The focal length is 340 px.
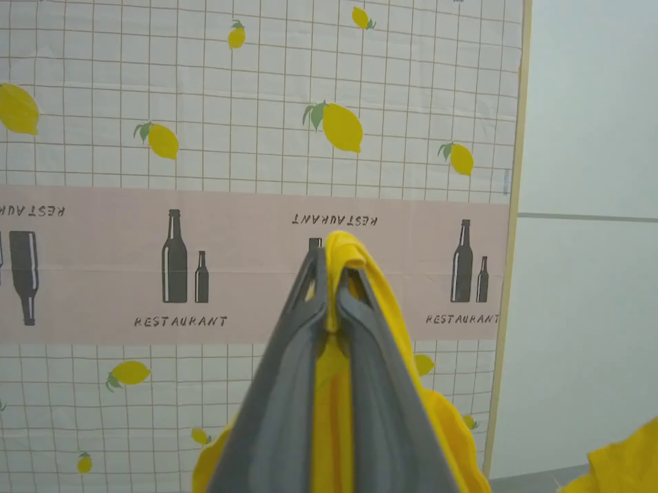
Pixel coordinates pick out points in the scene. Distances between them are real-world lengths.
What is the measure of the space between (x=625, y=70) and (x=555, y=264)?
1.961 feet

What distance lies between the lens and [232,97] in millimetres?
612

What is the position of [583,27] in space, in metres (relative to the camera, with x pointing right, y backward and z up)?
(0.709, -0.908, 0.611)

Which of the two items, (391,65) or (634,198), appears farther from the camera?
(634,198)

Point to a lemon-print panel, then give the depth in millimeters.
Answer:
(154,90), 587 millimeters

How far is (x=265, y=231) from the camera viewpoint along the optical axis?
2.154 feet

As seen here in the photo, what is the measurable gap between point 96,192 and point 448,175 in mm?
683

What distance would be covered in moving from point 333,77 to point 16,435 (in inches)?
37.04

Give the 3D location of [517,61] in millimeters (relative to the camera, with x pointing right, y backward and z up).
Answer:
(392, -694, 387)

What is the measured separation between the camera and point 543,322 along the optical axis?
1006 mm

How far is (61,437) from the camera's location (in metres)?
0.641

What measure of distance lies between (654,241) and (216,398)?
4.358 ft

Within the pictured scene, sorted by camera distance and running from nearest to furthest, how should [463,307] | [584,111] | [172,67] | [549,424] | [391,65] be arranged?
[172,67]
[391,65]
[463,307]
[584,111]
[549,424]

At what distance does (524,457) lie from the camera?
1061 mm

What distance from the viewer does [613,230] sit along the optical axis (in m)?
1.009

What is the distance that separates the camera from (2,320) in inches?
23.31

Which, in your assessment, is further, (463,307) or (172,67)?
(463,307)

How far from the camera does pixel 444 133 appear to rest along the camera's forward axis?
0.692 meters
